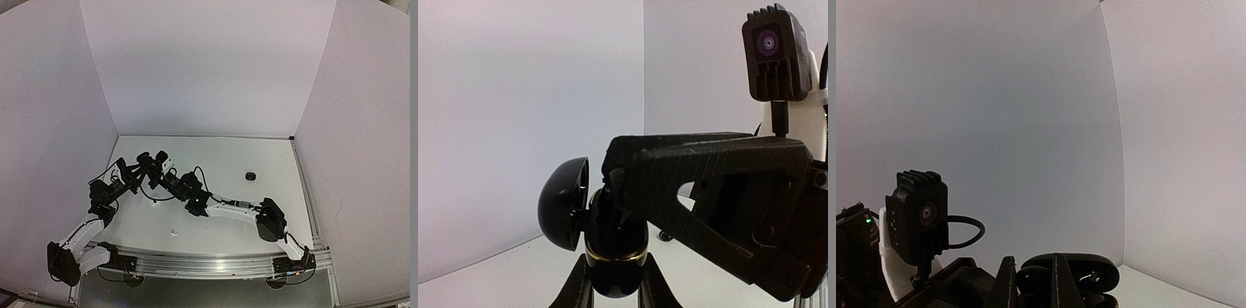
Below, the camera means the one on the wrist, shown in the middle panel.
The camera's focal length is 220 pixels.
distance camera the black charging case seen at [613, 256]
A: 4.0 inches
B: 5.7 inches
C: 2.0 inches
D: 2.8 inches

D

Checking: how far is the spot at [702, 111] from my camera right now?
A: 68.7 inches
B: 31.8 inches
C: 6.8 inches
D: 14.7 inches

B

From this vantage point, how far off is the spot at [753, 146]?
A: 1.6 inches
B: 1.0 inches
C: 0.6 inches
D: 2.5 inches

D

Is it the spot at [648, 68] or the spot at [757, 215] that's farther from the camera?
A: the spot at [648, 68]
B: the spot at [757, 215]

A

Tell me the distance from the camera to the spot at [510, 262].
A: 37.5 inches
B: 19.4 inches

B

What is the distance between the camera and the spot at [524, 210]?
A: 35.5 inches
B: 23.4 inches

B

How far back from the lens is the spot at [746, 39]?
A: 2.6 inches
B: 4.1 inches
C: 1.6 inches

B

